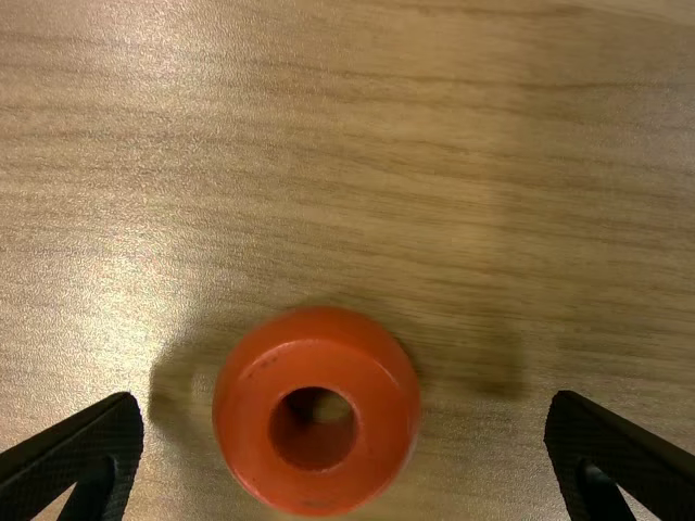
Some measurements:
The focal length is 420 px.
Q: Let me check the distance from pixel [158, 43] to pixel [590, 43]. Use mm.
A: 95 mm
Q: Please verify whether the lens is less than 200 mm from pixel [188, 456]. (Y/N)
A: Y
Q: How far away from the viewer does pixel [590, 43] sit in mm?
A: 91 mm
